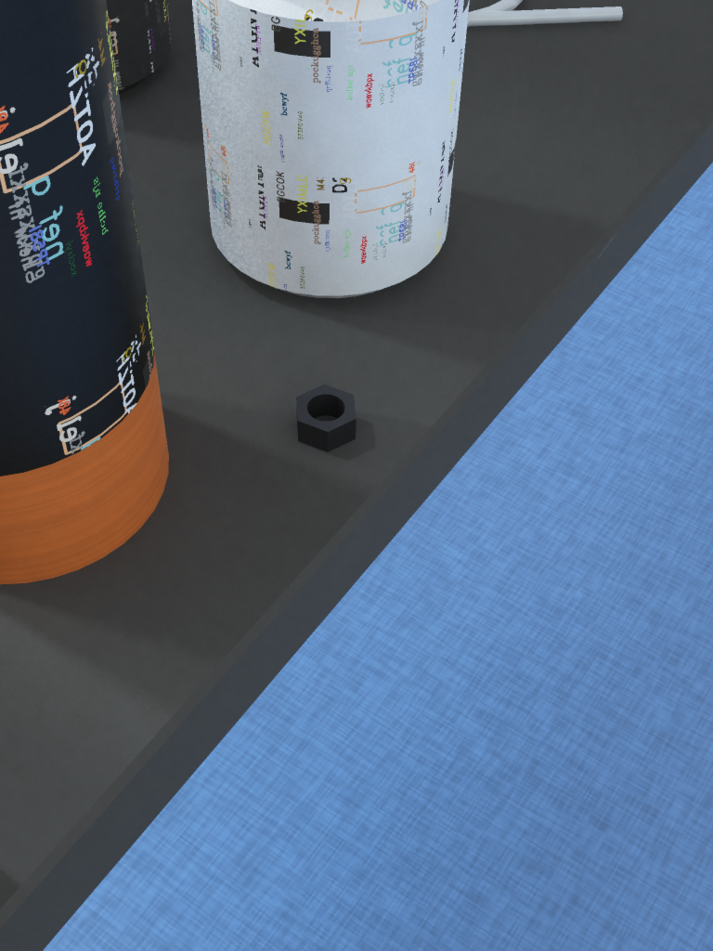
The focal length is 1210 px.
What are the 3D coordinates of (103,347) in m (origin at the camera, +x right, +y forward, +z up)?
(-0.056, 0.266, 0.028)

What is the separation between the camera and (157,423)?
0.308 metres

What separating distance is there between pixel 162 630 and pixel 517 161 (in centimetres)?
22.7

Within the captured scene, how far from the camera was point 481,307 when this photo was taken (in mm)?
376

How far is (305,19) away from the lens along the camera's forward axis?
30.3 centimetres

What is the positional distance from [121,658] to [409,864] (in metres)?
0.723

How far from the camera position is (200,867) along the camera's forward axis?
37.35 inches

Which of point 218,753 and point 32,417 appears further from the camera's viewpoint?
point 218,753

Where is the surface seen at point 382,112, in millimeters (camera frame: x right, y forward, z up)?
(7, 325, 97)

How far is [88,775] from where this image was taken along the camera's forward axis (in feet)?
0.880

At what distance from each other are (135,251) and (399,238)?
0.368 ft

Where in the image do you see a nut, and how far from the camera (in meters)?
(326, 406), 0.341 meters

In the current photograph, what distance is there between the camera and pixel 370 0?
30.3 centimetres

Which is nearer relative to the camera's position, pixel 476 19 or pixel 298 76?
pixel 298 76

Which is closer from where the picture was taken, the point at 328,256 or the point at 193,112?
the point at 328,256

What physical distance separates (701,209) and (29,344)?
4.649 ft

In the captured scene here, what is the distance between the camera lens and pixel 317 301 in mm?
376

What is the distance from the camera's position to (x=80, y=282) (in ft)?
0.817
